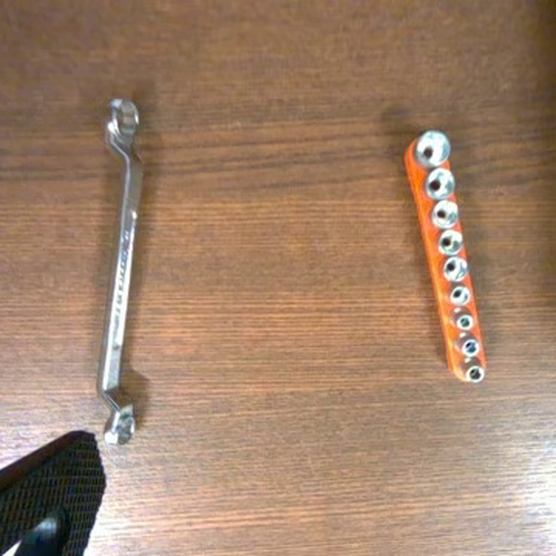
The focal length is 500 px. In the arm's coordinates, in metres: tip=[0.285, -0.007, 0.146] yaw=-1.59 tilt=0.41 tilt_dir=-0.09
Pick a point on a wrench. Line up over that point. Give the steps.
Wrench: at (121, 122)
Where the gripper would land: (329, 331)
Offset right in the picture ≈ -0.098 m
Offset up in the picture ≈ 0.098 m
Picture right, in the arm's axes = (cos(yaw), sin(yaw)) = (cos(-1.59), sin(-1.59)) = (-0.019, -1.000)
Picture up, in the arm's axes = (-sin(yaw), cos(yaw)) = (1.000, -0.019)
Move = offset right × picture right + offset up × picture up = -0.098 × (-0.019, -1.000) + 0.098 × (1.000, -0.019) = (0.100, 0.096) m
Goal = tip + move = (0.285, -0.007) + (0.100, 0.096) = (0.385, 0.089) m
Distance to move = √(0.100² + 0.096²) = 0.139 m
Already lined up (within 0.02 m)? 0.139 ≥ 0.02, so no
